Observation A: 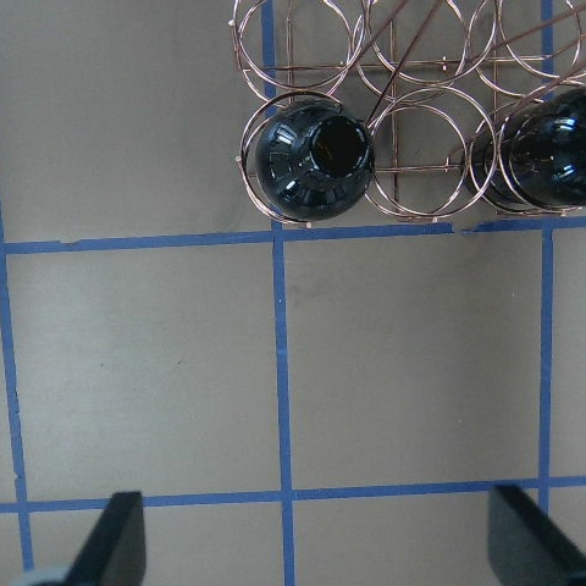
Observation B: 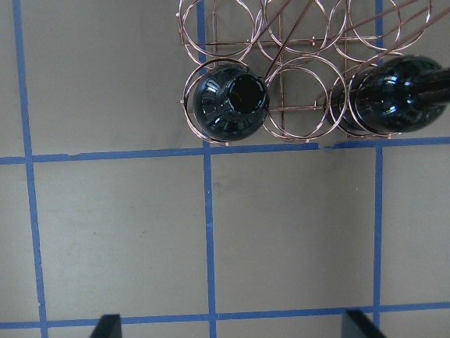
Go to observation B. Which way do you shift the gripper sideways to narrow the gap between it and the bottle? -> Right
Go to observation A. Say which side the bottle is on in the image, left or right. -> Right
